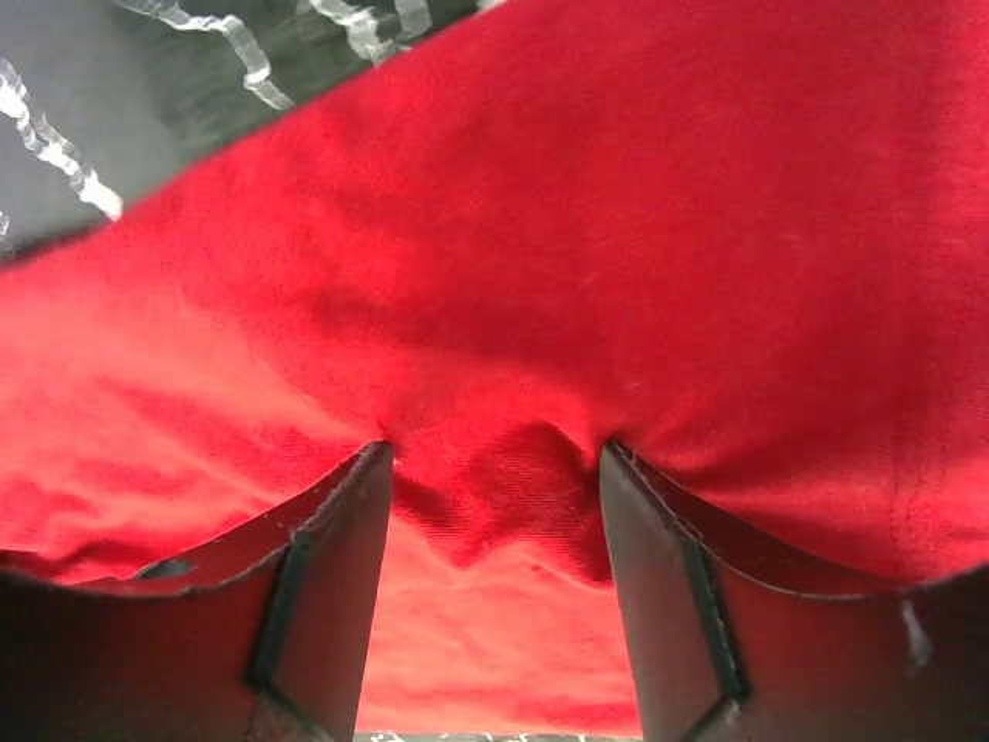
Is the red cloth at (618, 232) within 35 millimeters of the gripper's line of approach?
no
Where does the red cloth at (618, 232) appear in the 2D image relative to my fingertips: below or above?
Above.
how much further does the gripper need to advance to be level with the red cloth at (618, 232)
14 millimeters.
